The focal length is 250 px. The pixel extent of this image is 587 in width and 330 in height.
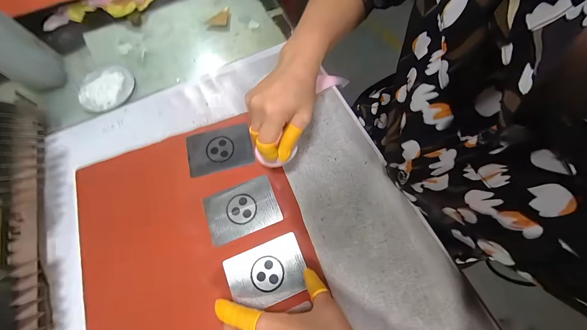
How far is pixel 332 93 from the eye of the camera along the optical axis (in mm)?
366

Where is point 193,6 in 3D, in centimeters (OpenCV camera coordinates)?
(-18.2, -28.9, 44.8)

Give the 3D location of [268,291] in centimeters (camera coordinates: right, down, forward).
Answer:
(-2.8, 14.0, 27.3)

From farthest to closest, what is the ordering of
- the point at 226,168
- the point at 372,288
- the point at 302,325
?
1. the point at 226,168
2. the point at 372,288
3. the point at 302,325

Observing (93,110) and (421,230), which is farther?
(93,110)

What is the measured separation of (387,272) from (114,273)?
13.71 inches

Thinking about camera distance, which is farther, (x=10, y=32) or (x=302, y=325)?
(x=10, y=32)

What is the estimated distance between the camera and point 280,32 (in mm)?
422

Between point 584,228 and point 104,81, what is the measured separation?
0.549 m

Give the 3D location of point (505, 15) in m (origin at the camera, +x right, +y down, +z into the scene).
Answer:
(0.119, -0.084, 0.138)

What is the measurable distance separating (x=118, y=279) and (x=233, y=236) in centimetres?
17.7

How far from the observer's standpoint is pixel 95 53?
42.3 cm

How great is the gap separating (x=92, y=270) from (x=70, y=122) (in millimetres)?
223

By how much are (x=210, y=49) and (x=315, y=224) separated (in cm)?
33.3

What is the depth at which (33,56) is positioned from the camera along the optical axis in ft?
1.177

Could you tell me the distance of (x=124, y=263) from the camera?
336mm

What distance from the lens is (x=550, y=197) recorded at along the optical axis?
14.0 cm

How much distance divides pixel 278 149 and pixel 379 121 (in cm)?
23.0

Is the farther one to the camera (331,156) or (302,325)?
(331,156)

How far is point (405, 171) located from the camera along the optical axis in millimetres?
229

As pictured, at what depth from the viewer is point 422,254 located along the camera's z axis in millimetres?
288

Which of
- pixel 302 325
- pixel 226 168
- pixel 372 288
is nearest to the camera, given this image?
pixel 302 325

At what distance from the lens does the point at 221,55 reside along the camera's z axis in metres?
0.408
